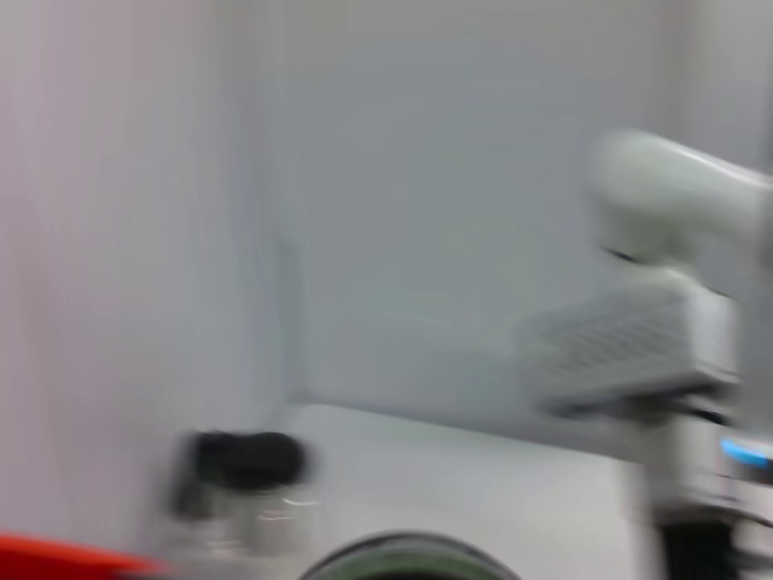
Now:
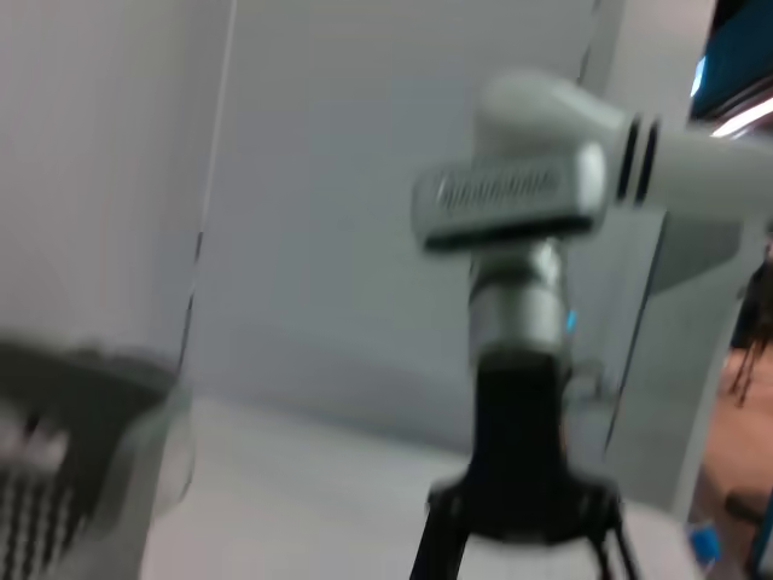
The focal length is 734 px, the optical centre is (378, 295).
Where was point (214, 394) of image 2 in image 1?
[350, 395]
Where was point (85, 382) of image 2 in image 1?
out of view
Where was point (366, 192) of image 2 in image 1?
[477, 182]
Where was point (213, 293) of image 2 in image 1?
[333, 300]
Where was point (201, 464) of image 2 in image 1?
[352, 495]
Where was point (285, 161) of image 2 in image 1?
[386, 160]
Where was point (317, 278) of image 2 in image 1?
[435, 275]
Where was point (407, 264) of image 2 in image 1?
[530, 251]
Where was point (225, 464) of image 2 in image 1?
[375, 491]
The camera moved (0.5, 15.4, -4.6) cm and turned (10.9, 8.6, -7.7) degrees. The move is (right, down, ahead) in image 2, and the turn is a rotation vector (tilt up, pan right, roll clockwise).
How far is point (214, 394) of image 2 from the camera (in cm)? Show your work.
Same point in image 1: (350, 395)
Lens distortion: small
Corrected for the turn = (350, 395) rotated by (-10.9, -8.6, 7.7) degrees = (210, 533)
Disparity in y = 533 - 394 = 139 px
Pixels from centre = 533 - 295 = 238 px
Depth = (focal length * move down - pixels from centre * move ahead) / disparity = (734 * 15.4 - 238 * (-4.6)) / 139 = (11303.6 - (-1094.8)) / 139 = 12398.4 / 139 = 89.2 cm
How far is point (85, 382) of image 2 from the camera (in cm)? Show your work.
Same point in image 1: out of view, so can't triangulate
Depth by eye ~ 33.4 cm
